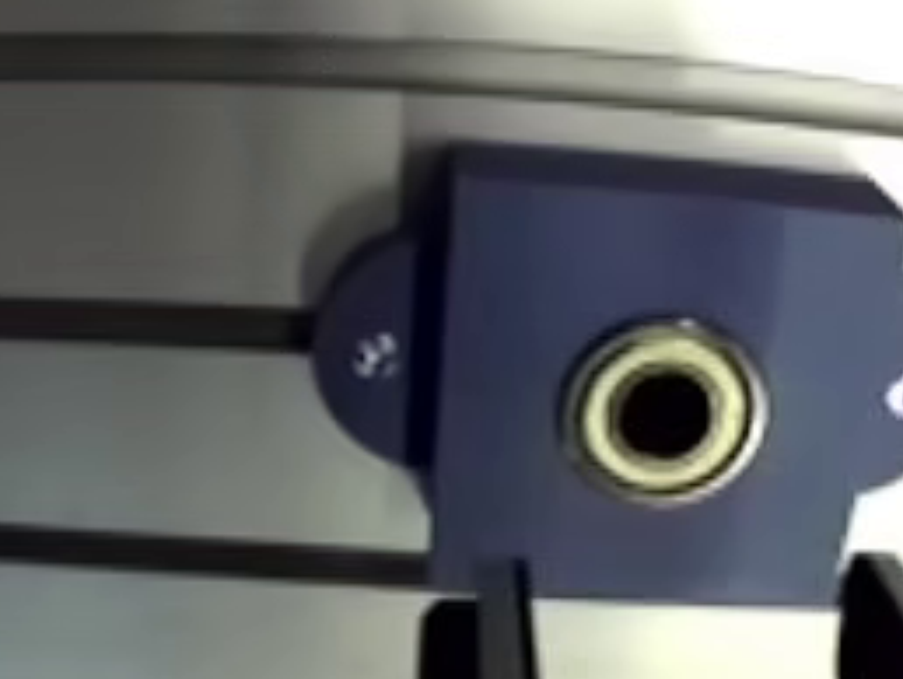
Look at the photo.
the brass-coloured bearing aperture needed	34 mm.
